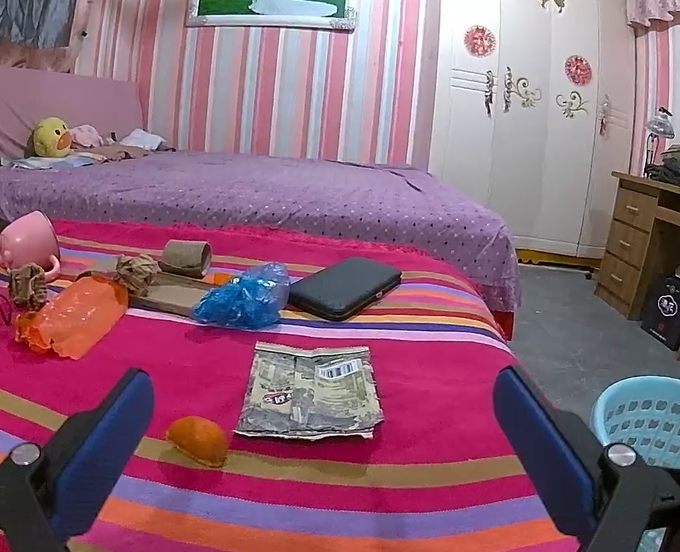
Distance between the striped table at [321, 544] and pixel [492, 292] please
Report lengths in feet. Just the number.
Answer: 3.6
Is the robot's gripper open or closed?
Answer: It is open.
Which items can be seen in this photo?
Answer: A printed packet, a black case, blue and orange plastic bags, a pink mug, a small orange item, a bed, a wardrobe, a desk and a plastic basket are in view.
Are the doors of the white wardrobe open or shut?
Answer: The wardrobe doors are shut.
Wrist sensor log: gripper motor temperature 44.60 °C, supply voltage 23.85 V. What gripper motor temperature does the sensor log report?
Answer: The gripper motor temperature is 44.60 °C.
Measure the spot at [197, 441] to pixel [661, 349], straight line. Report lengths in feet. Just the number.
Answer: 6.8
